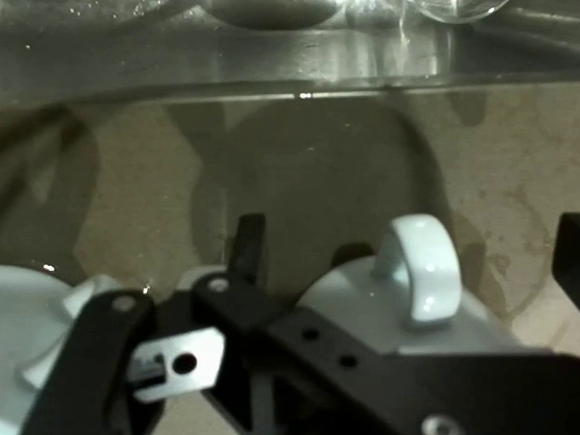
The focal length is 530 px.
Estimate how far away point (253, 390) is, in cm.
9.8
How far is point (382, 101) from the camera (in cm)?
18.4
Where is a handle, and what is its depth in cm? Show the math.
Pixel: (416, 249)
Opposite edges: (408, 216), (422, 323)
Span in the image = √((422 - 408)² + (323 - 216)²) = 108 px
True span ≈ 3.2 cm
Distance from the camera = focal length · true span / span in the image = 530 · 3.2 / 108 = 15.7 cm
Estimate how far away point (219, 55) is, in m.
0.333
